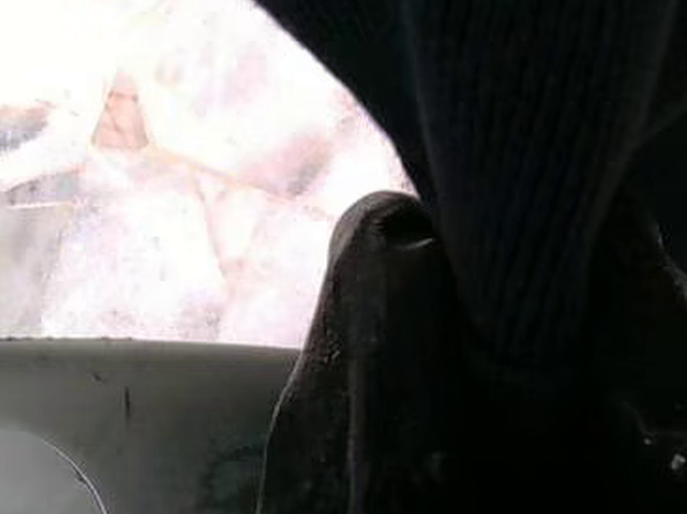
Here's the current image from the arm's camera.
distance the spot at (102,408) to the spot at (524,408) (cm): 11.9
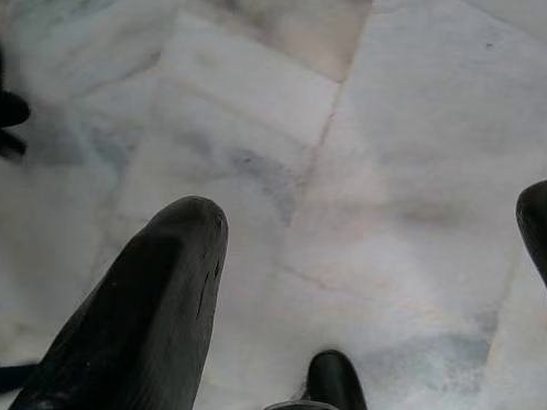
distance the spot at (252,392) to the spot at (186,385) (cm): 58.0
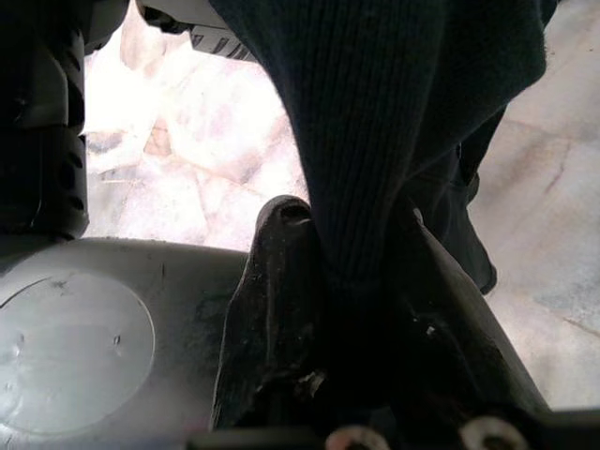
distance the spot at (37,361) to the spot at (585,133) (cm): 79.6
